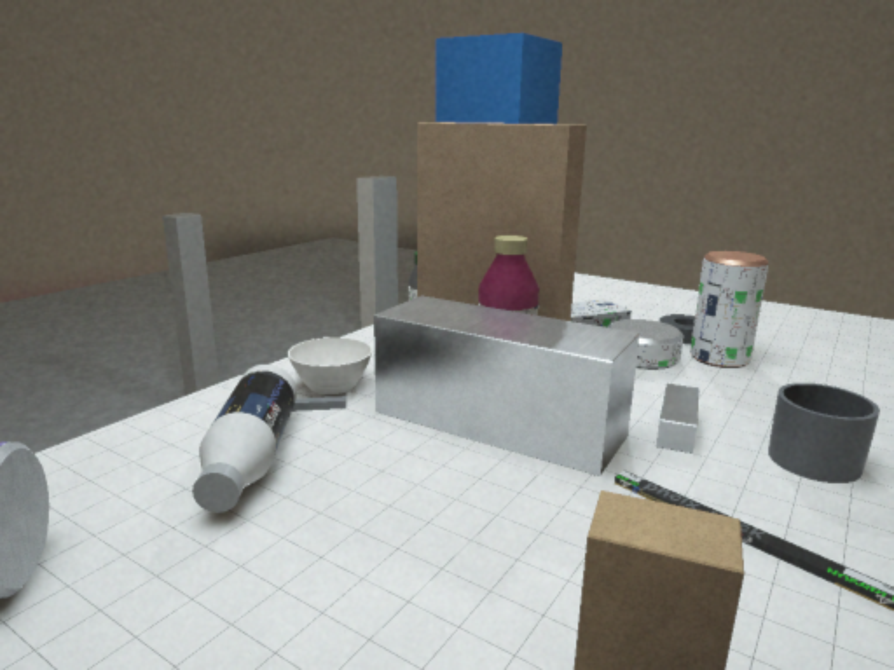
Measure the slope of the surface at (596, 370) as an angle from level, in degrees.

90°

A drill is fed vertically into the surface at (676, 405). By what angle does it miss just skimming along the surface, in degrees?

90°

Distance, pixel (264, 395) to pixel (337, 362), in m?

0.17 m

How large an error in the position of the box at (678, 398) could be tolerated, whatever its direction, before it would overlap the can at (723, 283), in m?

0.13 m

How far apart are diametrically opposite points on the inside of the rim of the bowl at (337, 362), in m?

0.08 m

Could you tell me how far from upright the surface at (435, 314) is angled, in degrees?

90°

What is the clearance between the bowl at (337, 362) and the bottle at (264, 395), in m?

0.03 m

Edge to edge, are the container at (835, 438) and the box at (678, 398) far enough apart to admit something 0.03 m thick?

Yes

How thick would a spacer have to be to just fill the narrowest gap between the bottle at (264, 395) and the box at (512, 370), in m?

0.07 m

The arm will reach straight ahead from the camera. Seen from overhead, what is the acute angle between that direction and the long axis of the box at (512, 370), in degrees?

60°

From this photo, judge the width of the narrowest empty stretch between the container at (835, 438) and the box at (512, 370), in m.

0.11 m

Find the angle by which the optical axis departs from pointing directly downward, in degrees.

71°

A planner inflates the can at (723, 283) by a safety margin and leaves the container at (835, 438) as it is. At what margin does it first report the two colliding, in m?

0.17 m

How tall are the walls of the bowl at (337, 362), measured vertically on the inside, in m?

0.03 m

